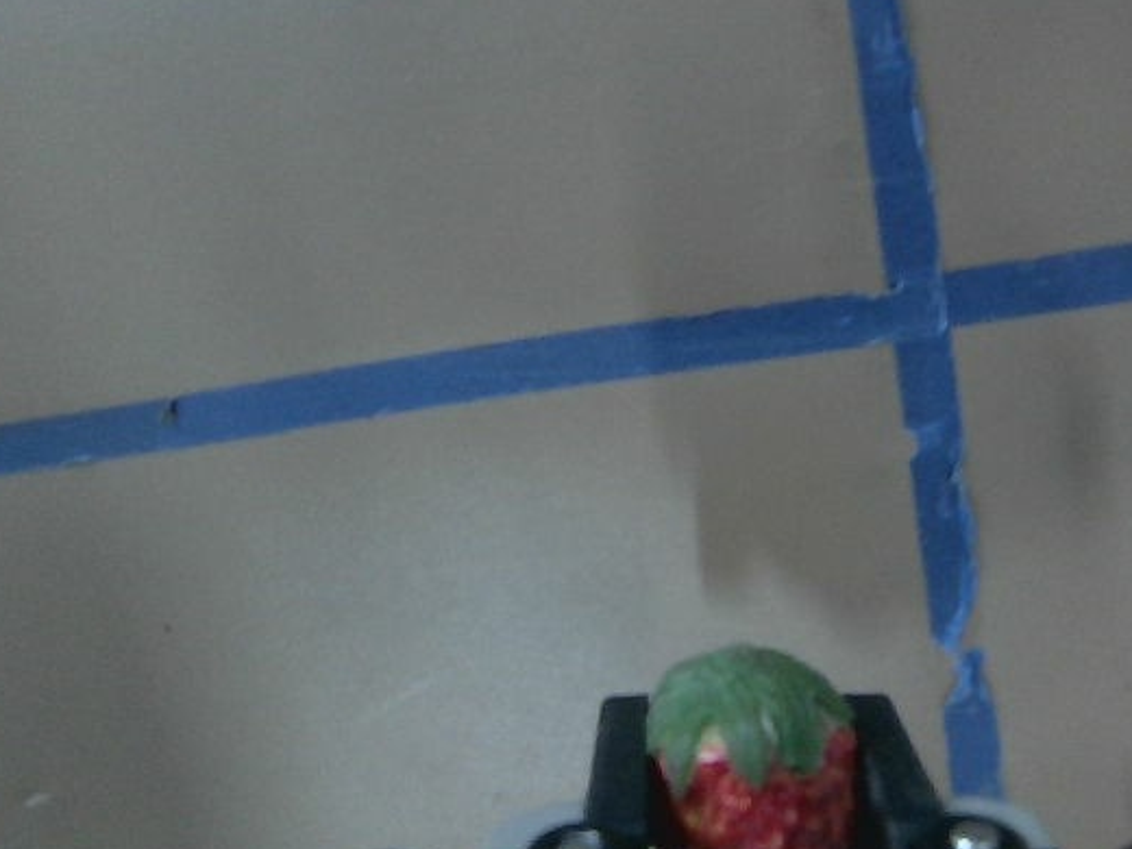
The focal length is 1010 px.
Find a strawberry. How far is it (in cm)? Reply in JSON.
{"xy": [749, 739], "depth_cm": 12.9}
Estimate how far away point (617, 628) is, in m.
0.19
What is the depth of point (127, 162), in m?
0.18
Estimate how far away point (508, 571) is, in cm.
18.7
